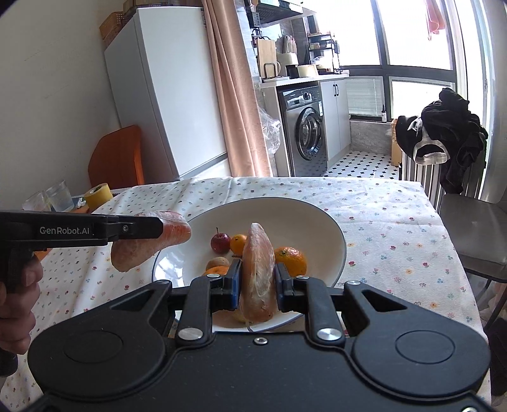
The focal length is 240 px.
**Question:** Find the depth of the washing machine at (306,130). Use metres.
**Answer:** 1.796

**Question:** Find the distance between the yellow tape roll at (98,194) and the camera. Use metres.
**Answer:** 0.522

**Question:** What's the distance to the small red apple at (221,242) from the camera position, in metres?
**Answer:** 0.288

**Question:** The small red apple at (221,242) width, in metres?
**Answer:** 0.025

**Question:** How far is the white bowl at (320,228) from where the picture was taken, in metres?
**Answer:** 0.265

